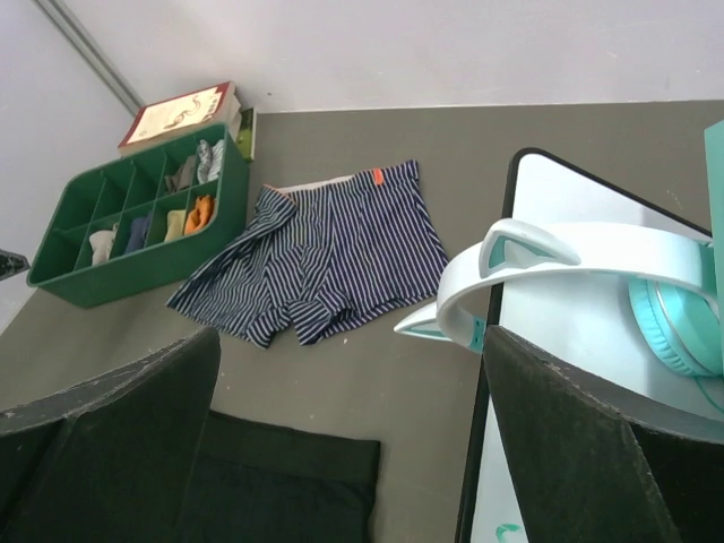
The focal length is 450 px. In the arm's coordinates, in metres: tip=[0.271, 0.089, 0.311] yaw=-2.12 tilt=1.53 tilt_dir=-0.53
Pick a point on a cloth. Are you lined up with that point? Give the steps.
Cloth: at (333, 255)
Spot straight below the gripper: (458, 503)
Gap right in the image ~ -0.121 m
Gap up in the image ~ 0.293 m
Image right, in the arm's axes = (cos(yaw), sin(yaw)) = (cos(-2.12), sin(-2.12)) = (-0.522, -0.853)
Image up, in the arm's axes = (-sin(yaw), cos(yaw)) = (0.853, -0.522)
Move = gap right * image right + gap up * image up = -0.121 * (-0.522, -0.853) + 0.293 * (0.853, -0.522) = (0.313, -0.050) m
Goal = tip + move = (0.271, 0.089) + (0.313, -0.050) = (0.584, 0.039) m
Distance to move = sqrt(0.313**2 + (-0.050)**2) = 0.317 m
Lined up (within 0.02 m)? 0.317 >= 0.02, so no
